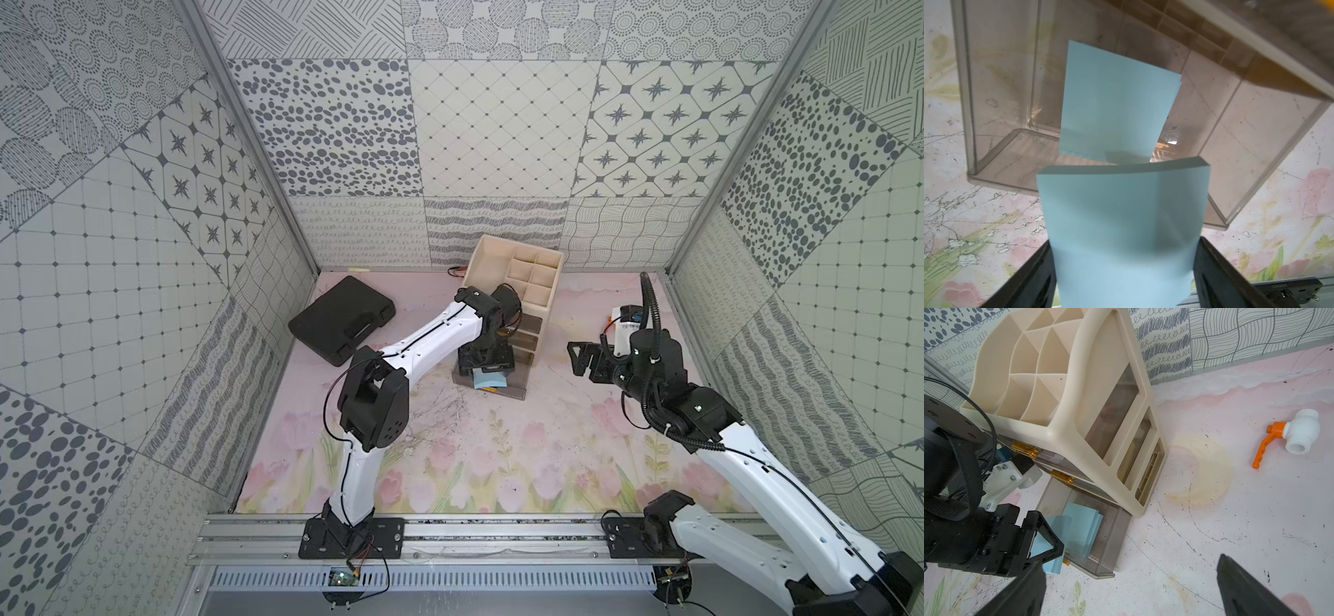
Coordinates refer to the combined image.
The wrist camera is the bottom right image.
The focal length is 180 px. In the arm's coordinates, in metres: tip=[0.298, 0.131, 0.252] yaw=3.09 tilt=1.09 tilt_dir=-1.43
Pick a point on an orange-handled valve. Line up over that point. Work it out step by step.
Orange-handled valve: pixel (1302, 431)
Going straight down, the gripper lands at: (1180, 588)
Error right in the picture: about 0.220 m
Error up in the picture: about 0.195 m
Picture right, in the arm's axes = (cos(yaw), sin(yaw)) = (cos(3.09), sin(3.09)) = (-0.999, 0.052)
Picture up, in the arm's axes = (-sin(yaw), cos(yaw)) = (-0.052, -0.999)
Move = error right * picture right + error up * picture up = 0.220 * (-0.999, 0.052) + 0.195 * (-0.052, -0.999) = (-0.230, -0.183) m
Target = tip + move = (0.298, 0.131) + (-0.230, -0.183) = (0.068, -0.052) m
Length of the move = sqrt((-0.230)^2 + (-0.183)^2) = 0.294 m
Lined up before the move (within 0.02 m)? 0.294 >= 0.02, so no
